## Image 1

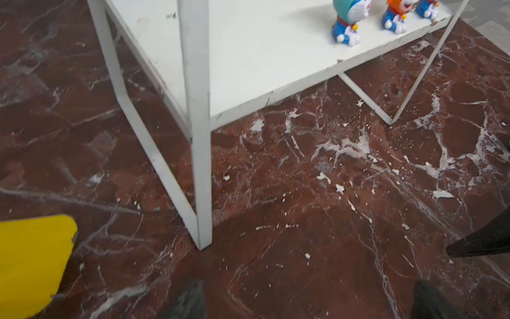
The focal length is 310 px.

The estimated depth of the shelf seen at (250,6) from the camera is 244 mm.
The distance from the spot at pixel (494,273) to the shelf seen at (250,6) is 353 mm.
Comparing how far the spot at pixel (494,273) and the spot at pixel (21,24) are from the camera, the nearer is the spot at pixel (494,273).
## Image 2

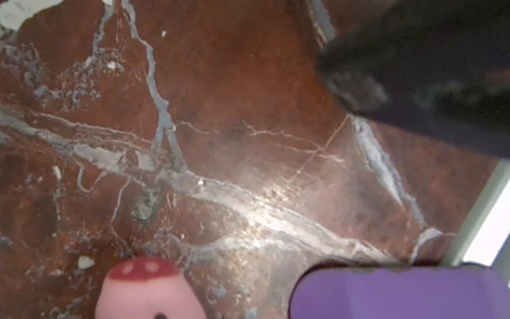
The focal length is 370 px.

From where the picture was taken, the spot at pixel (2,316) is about 103 mm away.
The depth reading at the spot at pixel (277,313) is 128 mm.
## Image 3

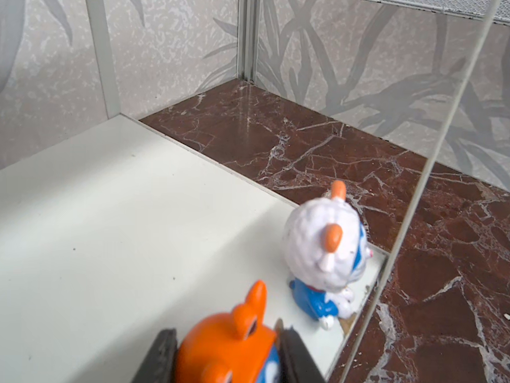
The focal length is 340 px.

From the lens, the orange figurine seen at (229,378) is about 77 mm away.
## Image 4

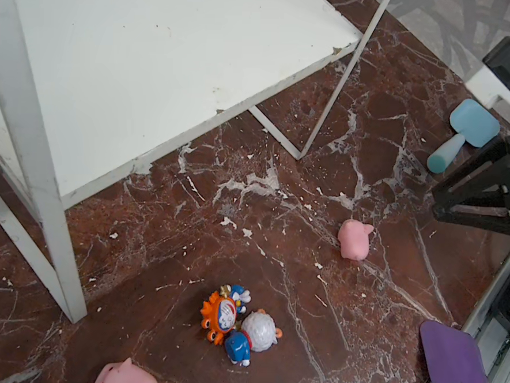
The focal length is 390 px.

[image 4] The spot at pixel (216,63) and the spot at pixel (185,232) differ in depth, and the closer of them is the spot at pixel (216,63).
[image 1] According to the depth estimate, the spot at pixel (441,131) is 412 mm from the camera.
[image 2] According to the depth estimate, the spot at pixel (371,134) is 134 mm from the camera.
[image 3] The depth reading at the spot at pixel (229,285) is 147 mm.
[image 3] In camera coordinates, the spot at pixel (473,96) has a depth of 526 mm.
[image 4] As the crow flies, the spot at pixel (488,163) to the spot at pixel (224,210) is 264 mm.
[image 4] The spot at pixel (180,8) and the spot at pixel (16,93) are 192 mm apart.
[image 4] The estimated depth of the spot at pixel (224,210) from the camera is 411 mm.
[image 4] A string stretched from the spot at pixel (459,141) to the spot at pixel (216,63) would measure 426 mm.
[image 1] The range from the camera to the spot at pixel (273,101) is 202 mm.
